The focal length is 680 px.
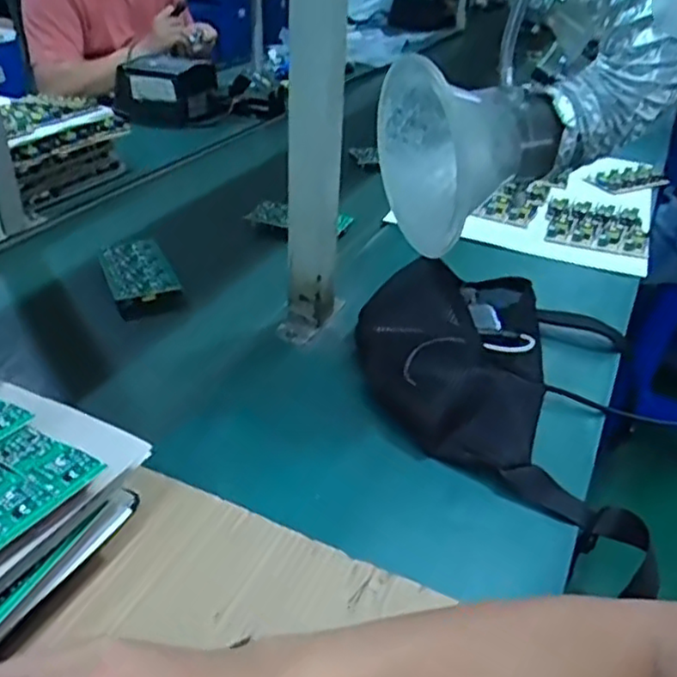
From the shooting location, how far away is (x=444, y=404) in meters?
0.58

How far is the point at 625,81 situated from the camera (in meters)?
0.57

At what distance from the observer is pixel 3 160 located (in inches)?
32.15

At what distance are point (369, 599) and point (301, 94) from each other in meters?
0.42

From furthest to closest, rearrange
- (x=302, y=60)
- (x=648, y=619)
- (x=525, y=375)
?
1. (x=525, y=375)
2. (x=302, y=60)
3. (x=648, y=619)

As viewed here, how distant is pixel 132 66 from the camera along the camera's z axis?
124.1 cm

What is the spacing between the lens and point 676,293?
140.5 cm

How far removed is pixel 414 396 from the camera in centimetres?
59.8

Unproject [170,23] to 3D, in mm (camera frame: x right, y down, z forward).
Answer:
(-382, -715, 1538)

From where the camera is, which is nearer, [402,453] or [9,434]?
[9,434]

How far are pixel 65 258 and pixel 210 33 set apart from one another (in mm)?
972

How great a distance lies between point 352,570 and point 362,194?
31.10 inches

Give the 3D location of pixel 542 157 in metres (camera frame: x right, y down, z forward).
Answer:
(0.181, -0.161, 0.601)

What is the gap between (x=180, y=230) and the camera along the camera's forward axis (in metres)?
0.89

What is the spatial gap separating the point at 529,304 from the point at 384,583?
14.85 inches

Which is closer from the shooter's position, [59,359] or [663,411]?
[59,359]

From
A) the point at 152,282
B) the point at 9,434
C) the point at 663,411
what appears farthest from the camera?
the point at 663,411

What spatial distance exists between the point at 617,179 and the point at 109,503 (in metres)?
0.91

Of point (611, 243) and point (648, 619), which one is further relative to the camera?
point (611, 243)

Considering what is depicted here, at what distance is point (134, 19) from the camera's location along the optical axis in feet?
5.36

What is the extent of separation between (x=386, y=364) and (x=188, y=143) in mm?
875

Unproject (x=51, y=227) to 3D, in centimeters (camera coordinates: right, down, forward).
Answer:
(-38.0, -14.7, 89.5)

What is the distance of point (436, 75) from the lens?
0.54m
